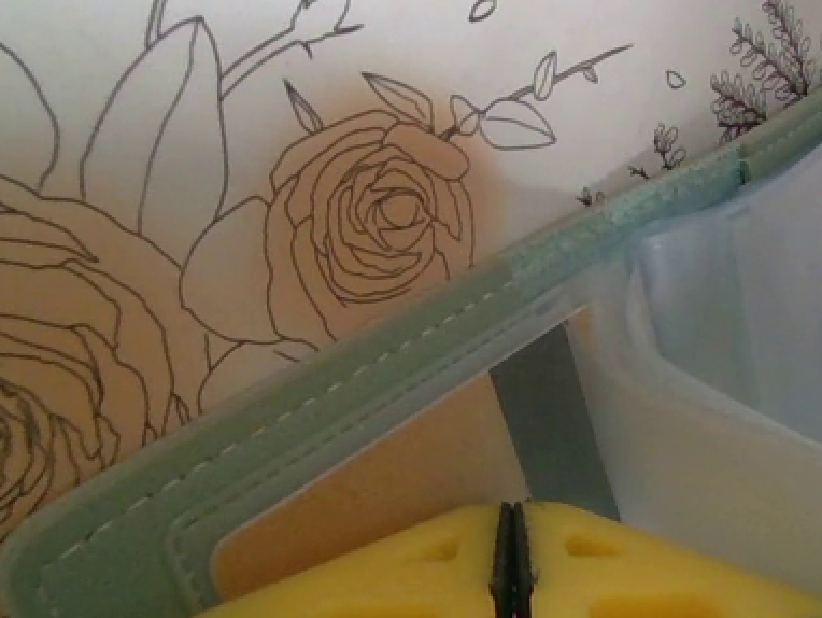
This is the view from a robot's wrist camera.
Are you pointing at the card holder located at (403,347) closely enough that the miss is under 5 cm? yep
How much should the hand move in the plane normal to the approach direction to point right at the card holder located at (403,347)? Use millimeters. left 12 mm and up 20 mm
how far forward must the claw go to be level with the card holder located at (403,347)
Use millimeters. 8 mm
